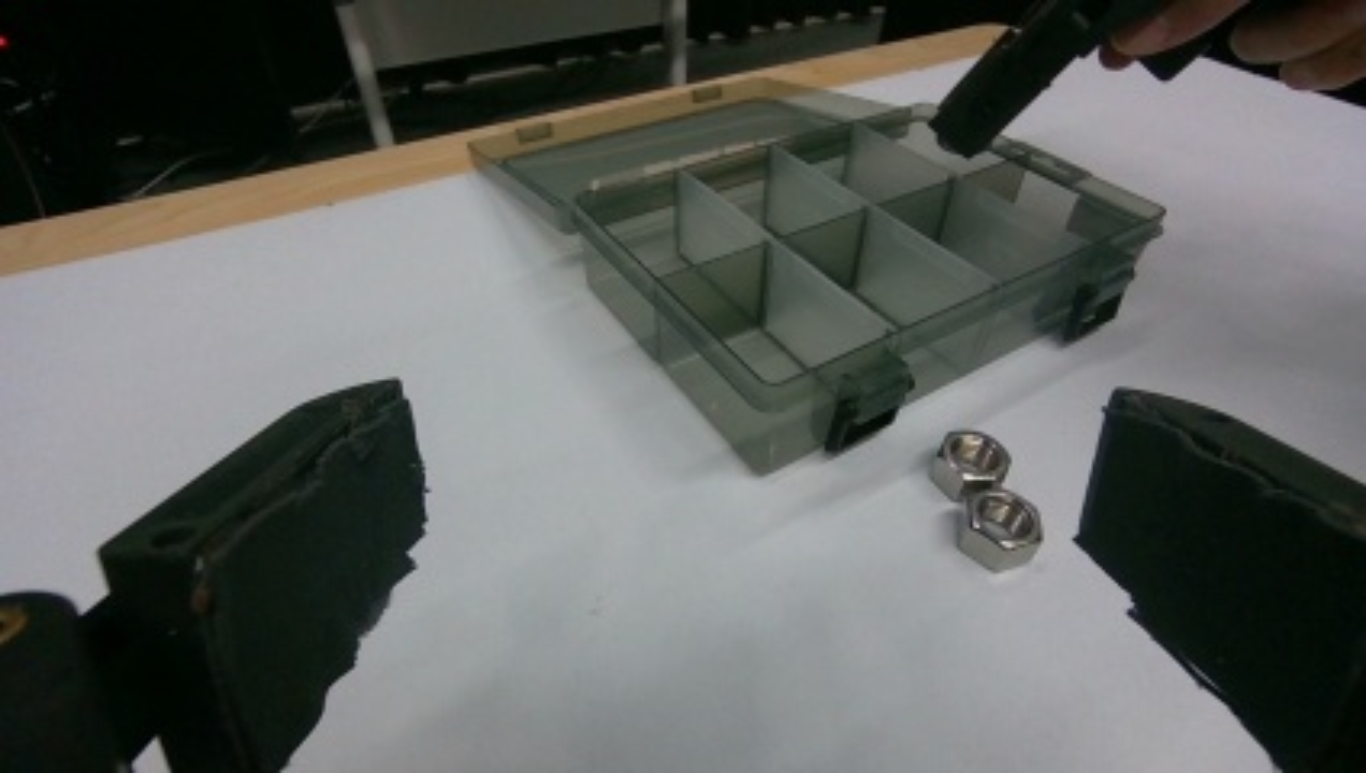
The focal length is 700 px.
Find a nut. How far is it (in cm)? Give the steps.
Location: (1003, 526)
Edge pixels: (978, 562), (1021, 497)
Span in the image = sqrt((1021 - 978)^2 + (562 - 497)^2) = 78 px
Physical span ≈ 2.3 cm
Depth = focal length * physical span / span in the image = 700 * 2.3 / 78 = 20.6 cm
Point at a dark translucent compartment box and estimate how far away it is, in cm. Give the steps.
Location: (935, 259)
Edge pixels: (613, 309), (1140, 199)
Span in the image = sqrt((1140 - 613)^2 + (309 - 199)^2) = 538 px
Physical span ≈ 21.2 cm
Depth = focal length * physical span / span in the image = 700 * 21.2 / 538 = 27.6 cm
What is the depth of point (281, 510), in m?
0.06
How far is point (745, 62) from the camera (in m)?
2.12
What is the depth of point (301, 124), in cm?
176.9
